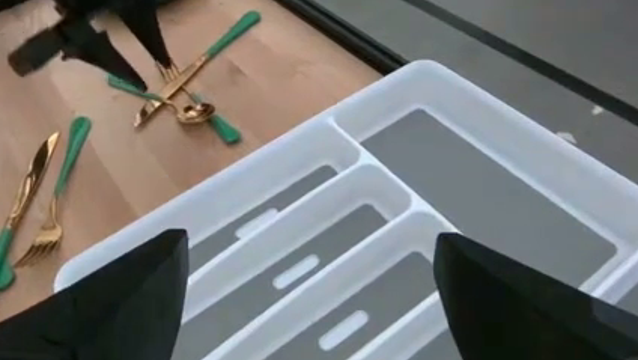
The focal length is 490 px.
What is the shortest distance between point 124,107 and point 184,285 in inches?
18.91

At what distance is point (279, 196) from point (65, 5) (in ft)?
0.813

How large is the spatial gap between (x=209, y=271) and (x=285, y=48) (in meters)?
0.309

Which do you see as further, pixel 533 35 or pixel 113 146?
pixel 533 35

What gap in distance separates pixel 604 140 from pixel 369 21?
3.211 ft

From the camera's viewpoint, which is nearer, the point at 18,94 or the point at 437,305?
the point at 437,305

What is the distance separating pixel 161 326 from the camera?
0.279 ft

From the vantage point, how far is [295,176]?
0.444m

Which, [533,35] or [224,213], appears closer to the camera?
[224,213]

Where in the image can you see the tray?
(387, 190)

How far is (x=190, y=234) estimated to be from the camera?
0.402m

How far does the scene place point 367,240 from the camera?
0.368 meters

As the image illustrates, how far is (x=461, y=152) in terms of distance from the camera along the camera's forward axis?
460 mm

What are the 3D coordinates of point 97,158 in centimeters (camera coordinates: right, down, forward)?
(-23.0, -2.2, 48.1)

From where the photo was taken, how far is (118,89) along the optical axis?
547 millimetres

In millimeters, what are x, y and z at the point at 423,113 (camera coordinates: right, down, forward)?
(102, -66, 493)

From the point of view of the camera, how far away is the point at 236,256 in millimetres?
376

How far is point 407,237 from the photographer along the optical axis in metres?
0.381
